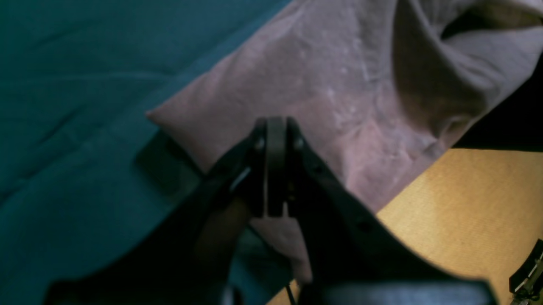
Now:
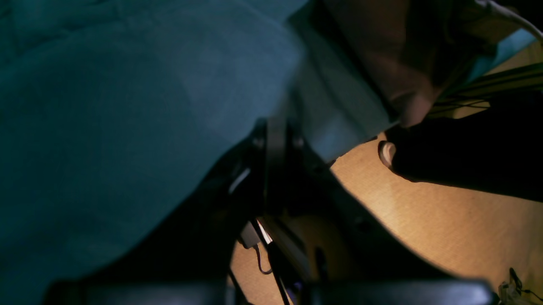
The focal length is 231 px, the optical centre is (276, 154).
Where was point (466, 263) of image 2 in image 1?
[515, 219]
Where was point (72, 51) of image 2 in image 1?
[38, 197]
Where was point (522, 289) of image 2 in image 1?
out of view
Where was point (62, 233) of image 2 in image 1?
out of view
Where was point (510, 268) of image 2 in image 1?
out of view
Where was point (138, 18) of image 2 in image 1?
[99, 136]
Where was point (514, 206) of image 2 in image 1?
out of view
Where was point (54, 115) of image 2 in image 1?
[42, 271]
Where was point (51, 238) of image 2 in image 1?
out of view
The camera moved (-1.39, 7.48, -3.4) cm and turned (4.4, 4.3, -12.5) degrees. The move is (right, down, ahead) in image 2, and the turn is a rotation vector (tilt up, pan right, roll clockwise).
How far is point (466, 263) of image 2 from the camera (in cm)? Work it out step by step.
Same point in image 1: (515, 219)
Lens distortion: too large to triangulate
Estimated depth ≈ 122.8 cm
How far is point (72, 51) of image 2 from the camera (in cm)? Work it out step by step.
Same point in image 1: (38, 197)
Lens distortion: small
With the camera's turn undone = (38, 197) rotated by (-4.4, -4.3, 12.5) degrees = (-9, 160)
Disparity in y = 160 - 51 = 109 px
Pixels from centre = 160 - 154 = 6 px
Depth = (focal length · move down - pixels from centre · move ahead) / disparity = (231 · 7.48 - 6 · (-3.4)) / 109 = (1727.88 - (-20.4)) / 109 = 1748.28 / 109 = 16.0 cm
